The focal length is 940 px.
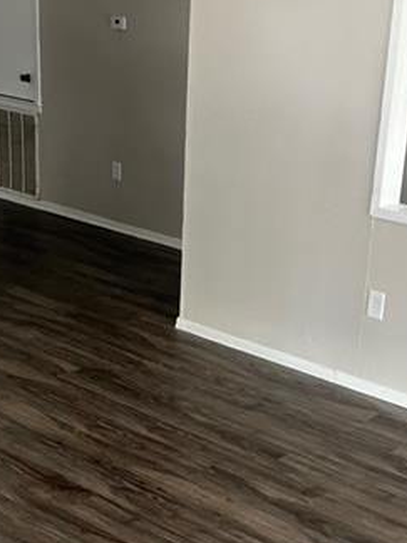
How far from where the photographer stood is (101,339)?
15.3 ft

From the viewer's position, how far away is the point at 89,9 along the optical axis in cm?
667

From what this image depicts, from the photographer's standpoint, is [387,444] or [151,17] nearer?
[387,444]

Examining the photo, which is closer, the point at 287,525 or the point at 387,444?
the point at 287,525

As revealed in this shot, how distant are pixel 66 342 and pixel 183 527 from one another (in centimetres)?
180

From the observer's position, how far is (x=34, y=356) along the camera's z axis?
4407 millimetres

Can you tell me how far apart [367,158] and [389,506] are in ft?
4.95

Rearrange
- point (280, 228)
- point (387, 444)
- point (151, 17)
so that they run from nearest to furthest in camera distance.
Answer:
point (387, 444)
point (280, 228)
point (151, 17)

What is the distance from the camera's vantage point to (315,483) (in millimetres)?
3315

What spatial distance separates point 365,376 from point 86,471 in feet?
4.70

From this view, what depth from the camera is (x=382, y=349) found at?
407 cm

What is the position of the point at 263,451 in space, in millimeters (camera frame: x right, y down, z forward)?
(228, 688, 3547)

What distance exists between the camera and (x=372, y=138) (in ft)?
12.9

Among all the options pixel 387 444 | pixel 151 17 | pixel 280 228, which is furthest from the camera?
pixel 151 17

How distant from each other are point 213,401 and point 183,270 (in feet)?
3.19

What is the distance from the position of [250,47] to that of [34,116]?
3.21 meters

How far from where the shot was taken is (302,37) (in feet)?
13.5

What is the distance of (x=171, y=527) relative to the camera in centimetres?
298

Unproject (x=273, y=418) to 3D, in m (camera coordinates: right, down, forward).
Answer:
(0.29, 0.60, 3.84)

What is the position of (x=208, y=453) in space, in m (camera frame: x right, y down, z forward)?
(0.02, 0.68, 3.51)

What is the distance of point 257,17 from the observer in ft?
14.0

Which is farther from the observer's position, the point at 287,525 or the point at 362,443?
the point at 362,443

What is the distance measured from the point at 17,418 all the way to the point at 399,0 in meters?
2.19
